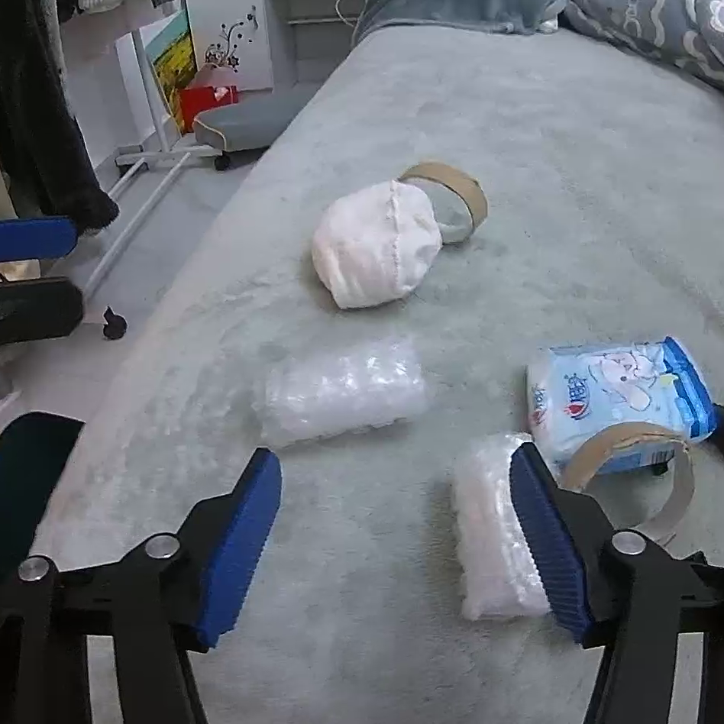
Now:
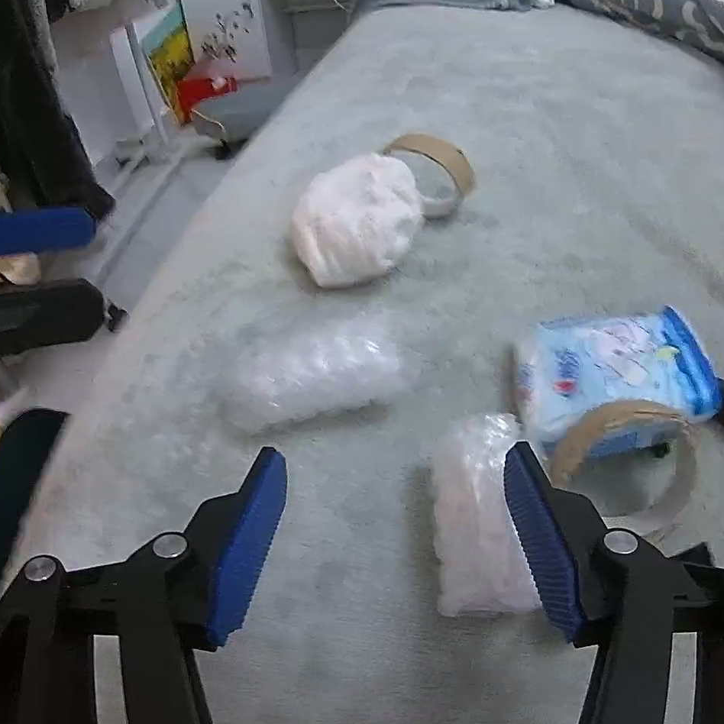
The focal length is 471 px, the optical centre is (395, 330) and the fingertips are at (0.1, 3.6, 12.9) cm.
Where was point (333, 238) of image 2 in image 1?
[356, 263]
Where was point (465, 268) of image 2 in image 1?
[477, 294]
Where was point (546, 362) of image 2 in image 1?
[556, 386]
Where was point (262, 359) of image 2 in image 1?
[293, 377]
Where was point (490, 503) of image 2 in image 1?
[511, 515]
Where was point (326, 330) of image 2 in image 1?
[352, 351]
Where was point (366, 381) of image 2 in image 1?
[392, 401]
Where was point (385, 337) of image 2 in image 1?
[411, 361]
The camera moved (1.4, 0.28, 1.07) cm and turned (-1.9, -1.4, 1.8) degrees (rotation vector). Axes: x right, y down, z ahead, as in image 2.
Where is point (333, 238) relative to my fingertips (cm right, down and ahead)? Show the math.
Match in image 1: (356, 263)
Lens distortion: small
Corrected for the turn = (356, 263) rotated by (1.9, 1.4, -1.8) degrees = (365, 248)
Shift in x = 365 - 333 = 32 px
Pixels from centre = 365 - 395 = -30 px
Depth = (focal length * move right - pixels from centre * move ahead) / shift = (471 * 1.4 - (-30) * 1.07) / 32 = (659.4 - (-32.1)) / 32 = 691.5 / 32 = 21.6 cm
Right of the camera = (x - centre x) * depth / focal length = (333 - 395) * 21.6 / 471 = -2.8 cm
Down from the camera = (y - centre y) * depth / focal length = (238 - 330) * 21.6 / 471 = -4.2 cm
Offset = (right, down, depth) - fingertips = (-2.8, -4.2, 21.6) - (0.1, 3.6, 12.9) = (-2.9, -7.8, 8.7) cm
Between the fingers? no
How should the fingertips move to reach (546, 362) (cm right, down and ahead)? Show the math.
Match in image 1: (556, 386)
Lens distortion: too large to triangulate
Depth by eye ~ 17.1 cm
Right of the camera ~ 5.7 cm
Down from the camera ~ 1.2 cm
Offset = (right, down, depth) - fingertips = (5.7, 1.2, 17.1) - (0.1, 3.6, 12.9) = (5.6, -2.4, 4.2) cm
Between the fingers? no
